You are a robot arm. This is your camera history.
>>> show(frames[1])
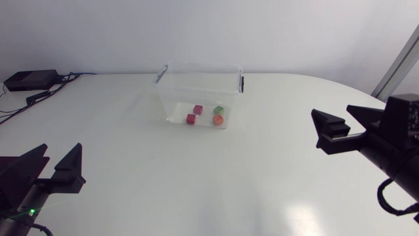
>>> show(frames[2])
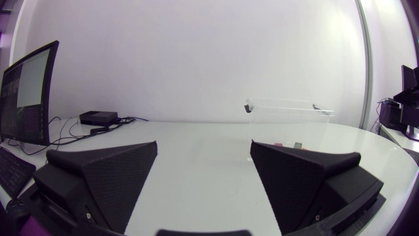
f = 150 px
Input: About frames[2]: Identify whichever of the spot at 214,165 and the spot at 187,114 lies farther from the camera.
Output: spot at 187,114
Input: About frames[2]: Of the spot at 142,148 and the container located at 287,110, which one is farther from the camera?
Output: container located at 287,110
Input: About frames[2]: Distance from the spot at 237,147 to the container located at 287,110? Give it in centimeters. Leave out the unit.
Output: 25
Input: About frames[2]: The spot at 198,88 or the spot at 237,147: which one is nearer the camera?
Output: spot at 237,147
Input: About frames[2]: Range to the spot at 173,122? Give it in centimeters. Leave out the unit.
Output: 80
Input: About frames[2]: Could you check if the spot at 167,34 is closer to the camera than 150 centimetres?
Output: yes
